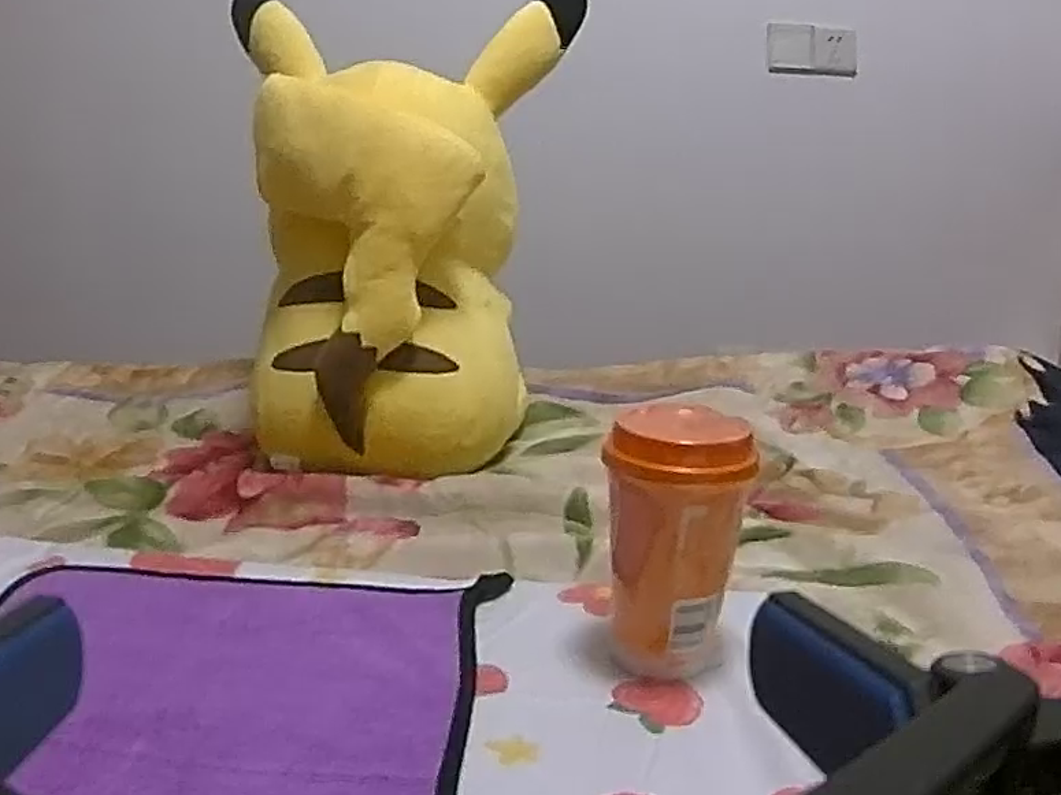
How broad is the orange cup near x=678, y=464?
a: 0.039 m b: 0.023 m c: 0.066 m d: 0.111 m
Answer: c: 0.066 m
Please tell me whether the yellow plush near x=389, y=366 or the orange cup near x=678, y=464 is farther from the camera.
a: the yellow plush b: the orange cup
Answer: a: the yellow plush
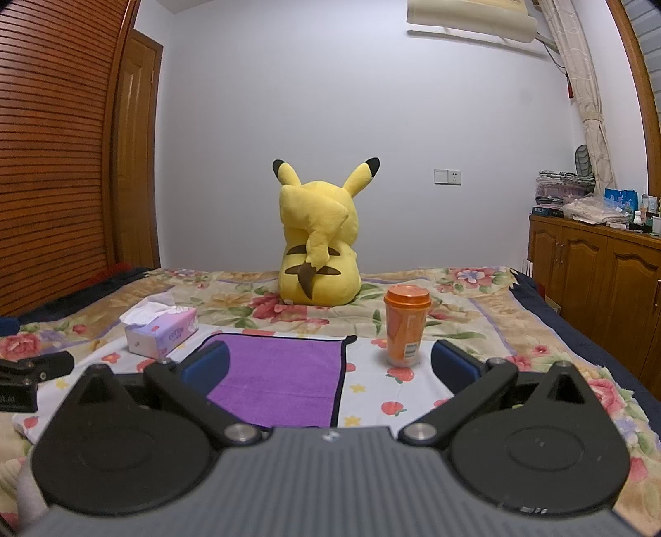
Please tell me whether the orange cup near x=407, y=302 or the floral bedspread near x=476, y=312 is farther from the camera.
a: the floral bedspread b: the orange cup
Answer: a: the floral bedspread
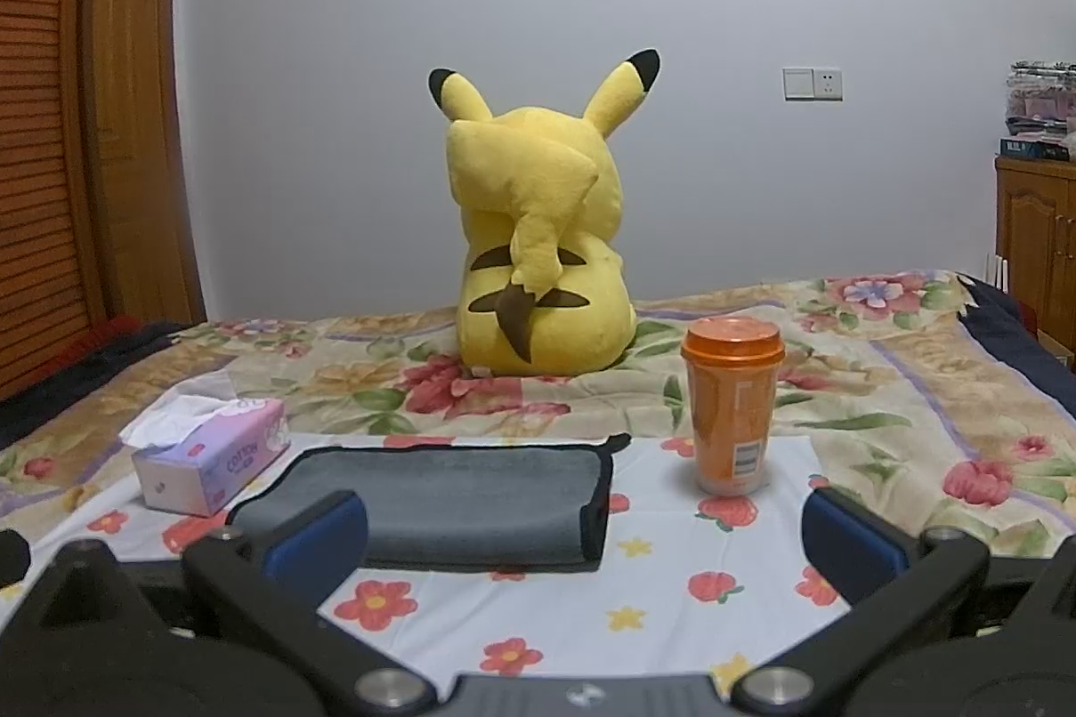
Please tell me whether the tissue box near x=191, y=477 or the plush near x=538, y=191 is farther from the camera.
a: the tissue box b: the plush
Answer: b: the plush
